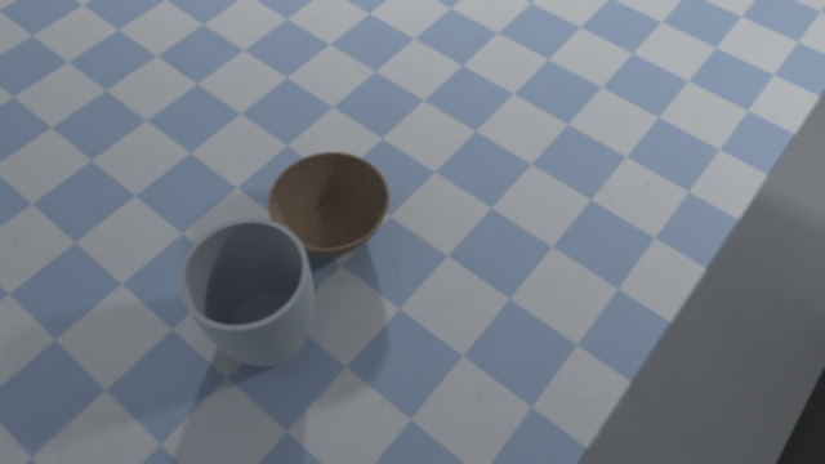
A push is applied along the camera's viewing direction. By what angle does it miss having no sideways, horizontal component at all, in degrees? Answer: 33
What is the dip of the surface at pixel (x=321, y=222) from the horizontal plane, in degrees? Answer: 0
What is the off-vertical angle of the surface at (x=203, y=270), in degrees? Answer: 2
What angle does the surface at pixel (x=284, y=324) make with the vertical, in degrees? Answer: 1
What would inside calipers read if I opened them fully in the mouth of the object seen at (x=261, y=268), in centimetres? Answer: 7.0
